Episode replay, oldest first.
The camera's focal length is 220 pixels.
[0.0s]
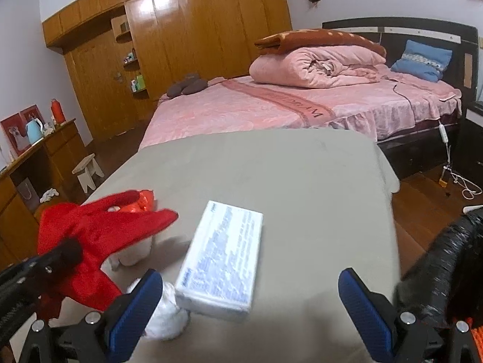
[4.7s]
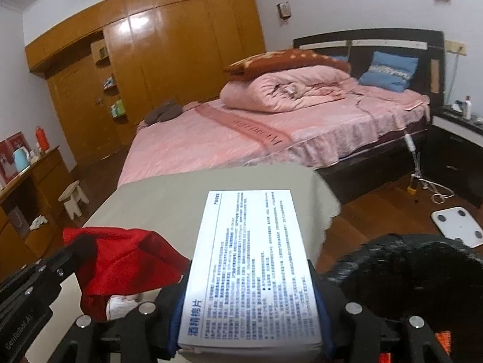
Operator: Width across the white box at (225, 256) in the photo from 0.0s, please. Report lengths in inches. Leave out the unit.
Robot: 2.2
